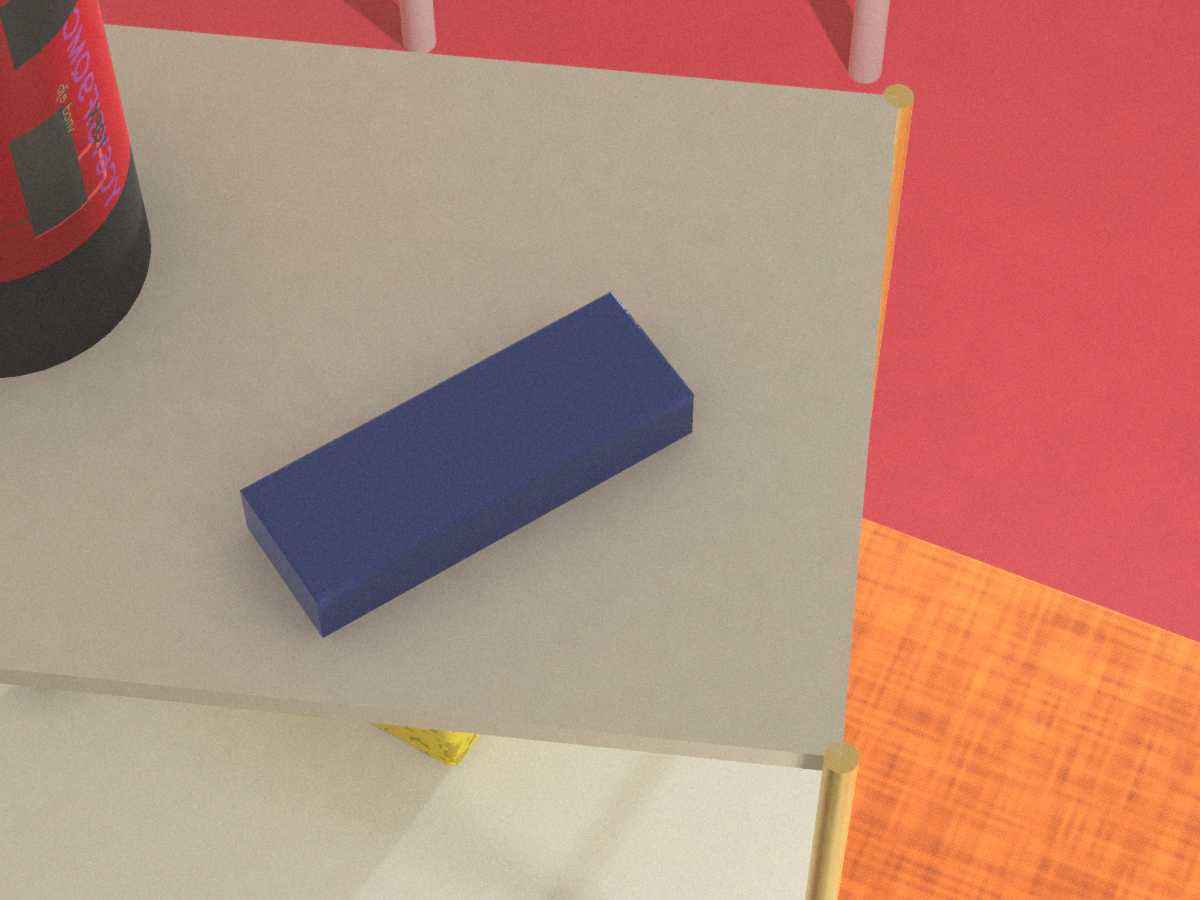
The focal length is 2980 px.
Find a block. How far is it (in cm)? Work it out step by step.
Pixel: (467, 462)
Opposite edges: (275, 567), (660, 353)
Span in the image = sqrt((660 - 275)^2 + (567 - 353)^2) = 440 px
Physical span: about 10.8 cm
Depth = focal length * physical span / span in the image = 2980 * 10.8 / 440 = 73.1 cm
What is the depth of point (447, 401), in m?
0.724
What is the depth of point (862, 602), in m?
1.374
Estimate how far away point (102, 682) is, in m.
0.708
